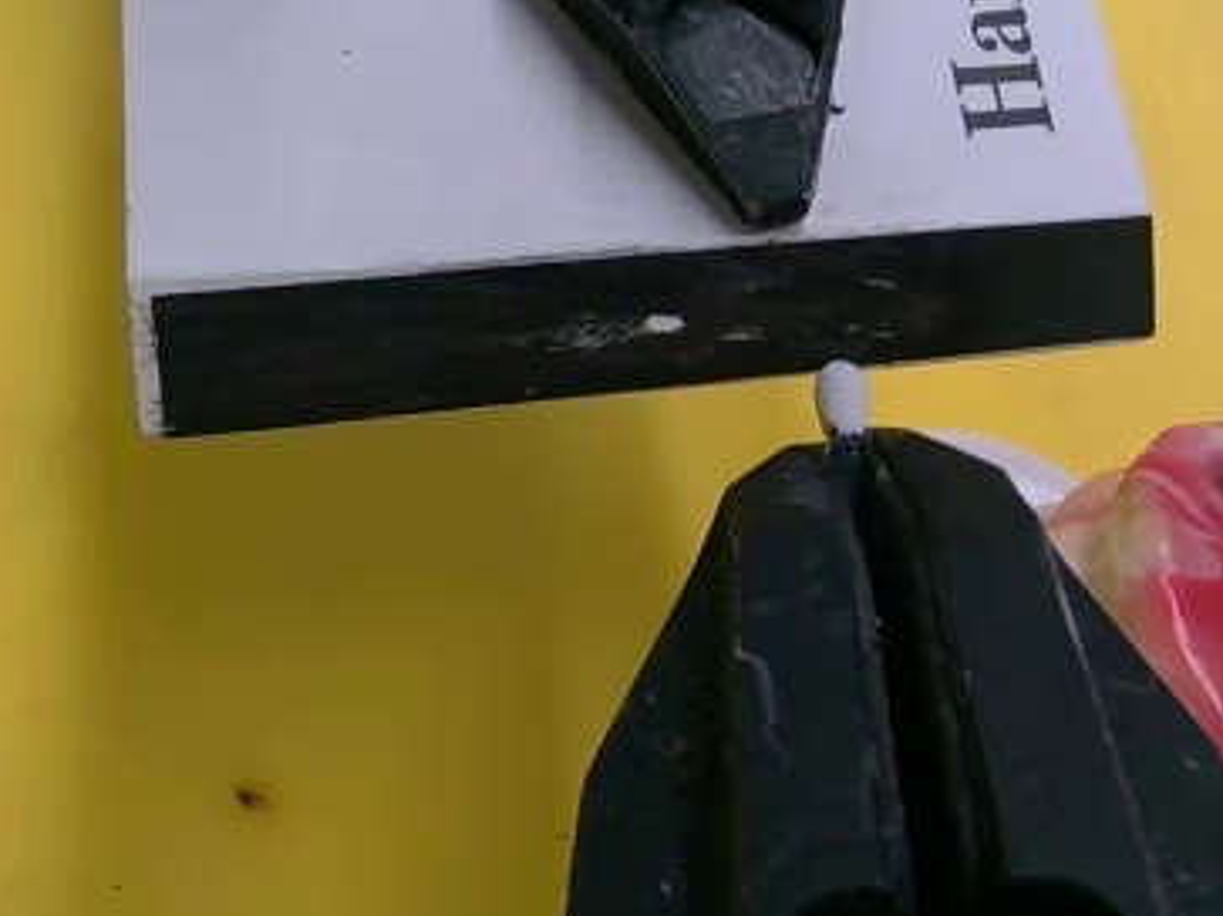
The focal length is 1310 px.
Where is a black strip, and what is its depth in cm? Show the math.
Location: (459, 338)
Edge pixels: (160, 367), (1150, 279)
Size in the image = sqrt((1150 - 160)^2 + (367 - 279)^2) = 994 px
Actual size ≈ 8.4 cm
Depth = focal length * actual size / size in the image = 1310 * 8.4 / 994 = 11.1 cm
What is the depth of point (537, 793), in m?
0.17
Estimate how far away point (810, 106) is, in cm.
10.8
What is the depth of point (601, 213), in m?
0.10
